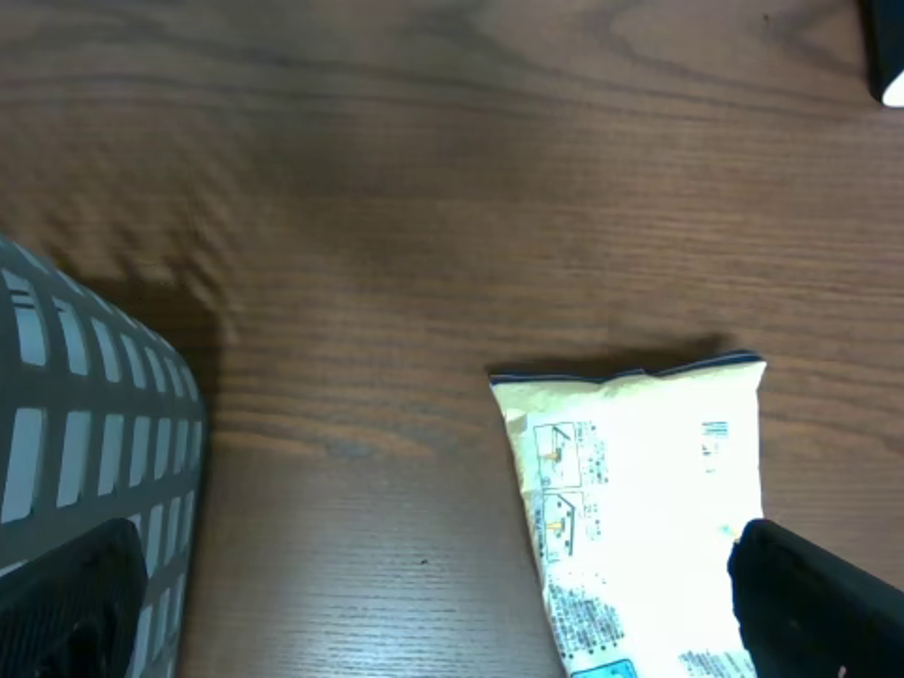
**Do I correct left or right to get aligned with the packet at (635, 443)?**
right

**how far forward along the gripper's pointing direction is the packet at (635, 443) relative to the finger tips
Answer in m. Digits only.**
0.166

